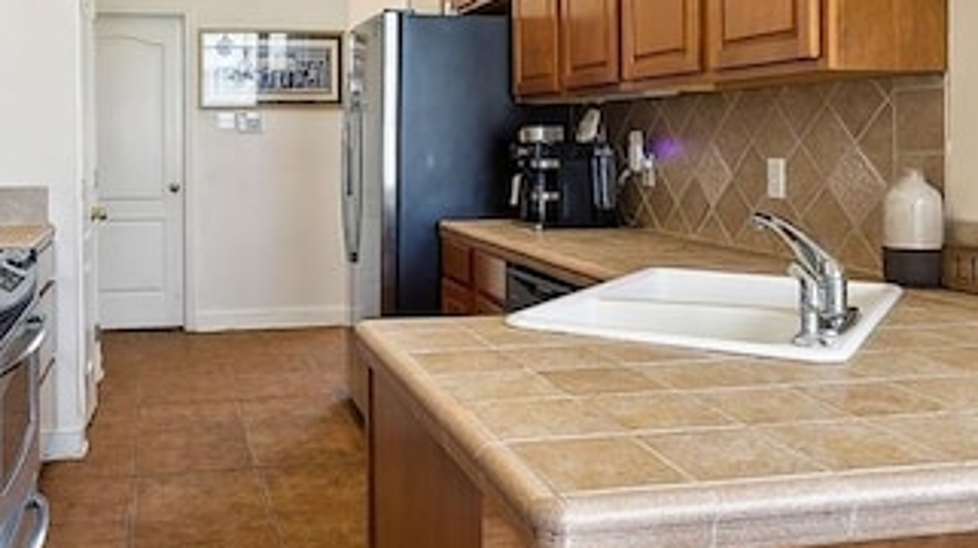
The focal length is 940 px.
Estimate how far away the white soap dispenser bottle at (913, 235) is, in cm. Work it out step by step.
Opposite edges: (914, 168), (913, 287)
Physical size ~ 25.8 cm
Size in pixels = sqrt((914 - 913)**2 + (287 - 168)**2) = 119 px
Distance from the camera = focal length * physical size / size in pixels = 940 * 25.8 / 119 = 203.8 cm
